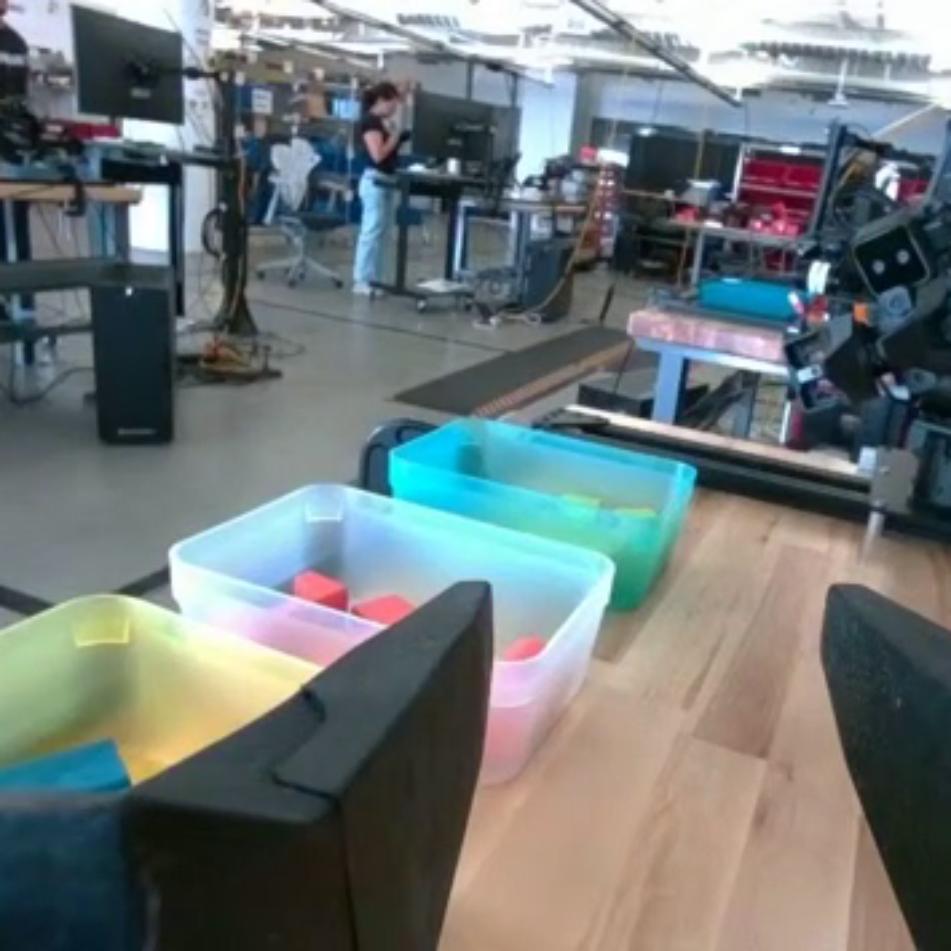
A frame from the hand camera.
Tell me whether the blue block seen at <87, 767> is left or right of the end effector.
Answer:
left
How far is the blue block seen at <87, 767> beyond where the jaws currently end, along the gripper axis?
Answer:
approximately 5.9 inches
